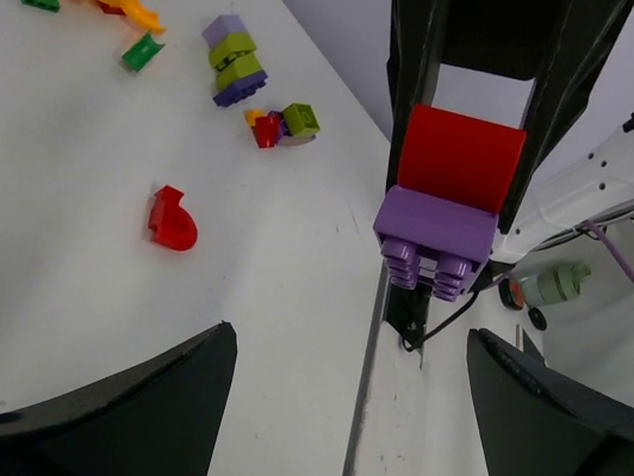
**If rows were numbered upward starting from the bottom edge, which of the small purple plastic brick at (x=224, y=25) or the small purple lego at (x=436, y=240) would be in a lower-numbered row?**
the small purple lego

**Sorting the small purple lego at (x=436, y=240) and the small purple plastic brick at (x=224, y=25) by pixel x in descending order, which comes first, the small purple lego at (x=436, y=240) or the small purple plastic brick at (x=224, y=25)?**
the small purple lego

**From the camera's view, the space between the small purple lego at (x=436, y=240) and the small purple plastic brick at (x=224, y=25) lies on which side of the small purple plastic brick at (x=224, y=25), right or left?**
right

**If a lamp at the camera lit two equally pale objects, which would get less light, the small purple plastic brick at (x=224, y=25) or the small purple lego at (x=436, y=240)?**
the small purple plastic brick

